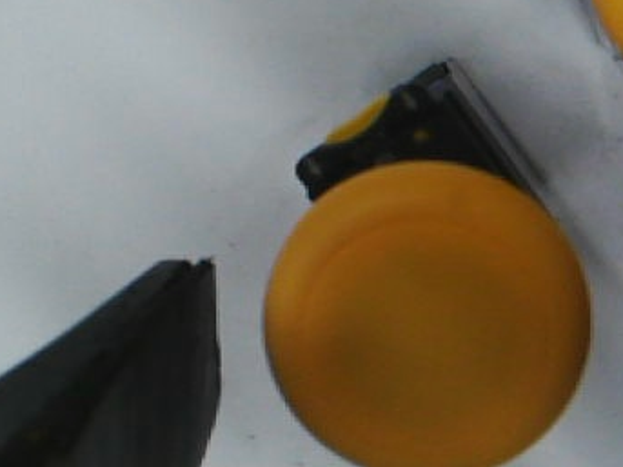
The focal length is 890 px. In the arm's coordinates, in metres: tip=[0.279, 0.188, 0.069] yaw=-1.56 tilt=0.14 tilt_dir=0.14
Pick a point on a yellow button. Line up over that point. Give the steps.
Yellow button: pixel (429, 295)
Going straight down, the gripper lands at: (441, 366)
Gap right in the image ≈ -0.002 m
Gap up in the image ≈ 0.014 m
Image right, in the arm's axes = (cos(yaw), sin(yaw)) = (cos(-1.56), sin(-1.56)) = (0.011, -1.000)
Image up, in the arm's axes = (-sin(yaw), cos(yaw)) = (1.000, 0.011)
Move = gap right × image right + gap up × image up = -0.002 × (0.011, -1.000) + 0.014 × (1.000, 0.011) = (0.014, 0.002) m
Target = tip + move = (0.279, 0.188) + (0.014, 0.002) = (0.293, 0.190) m
Length of the move = √(0.014² + 0.002²) = 0.014 m
Lined up before moving (within 0.02 m)? 0.014 < 0.02, so yes
